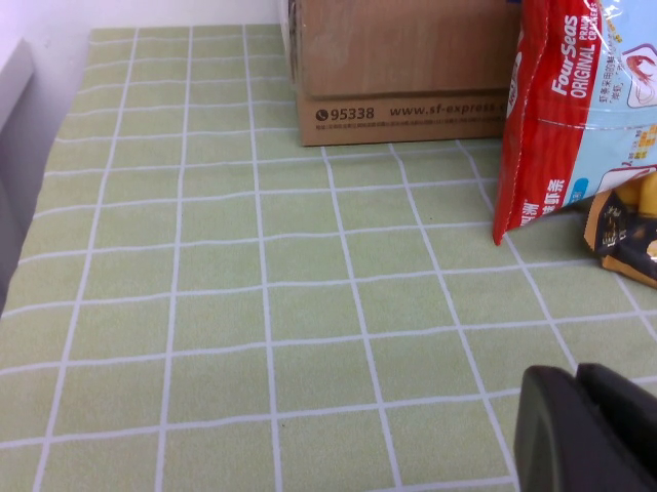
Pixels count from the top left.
<question>Compute the depth of the red bag near 559,114 in camera coordinates. A rough figure will do. Spell it out.</question>
<answer>three hundred sixteen millimetres</answer>
<question>Can you tell me which is farther away, the spot at pixel 50,357 or the spot at pixel 475,111?</question>
<answer>the spot at pixel 475,111</answer>
<question>For the spot at pixel 107,121 and the spot at pixel 260,51, which is farther from the camera?</question>
<answer>the spot at pixel 260,51</answer>
<question>Is it the spot at pixel 74,32 or the spot at pixel 633,472 that's farther from the camera?</question>
<answer>the spot at pixel 74,32</answer>
<question>How much distance lies between the red bag near 559,114 and the spot at pixel 50,357, point to point? A rough figure will do. Spell it out.</question>
<answer>two hundred seventy-seven millimetres</answer>
<question>how about the spot at pixel 432,378, is it farther than 100 millimetres from the camera</question>
<answer>yep</answer>
